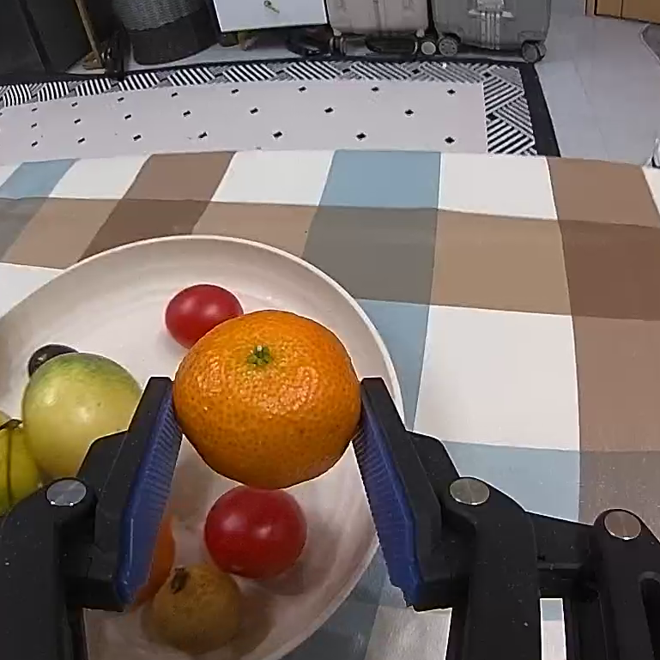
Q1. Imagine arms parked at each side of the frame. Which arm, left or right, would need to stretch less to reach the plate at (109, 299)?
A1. Left

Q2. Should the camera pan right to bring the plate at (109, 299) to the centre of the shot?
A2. No

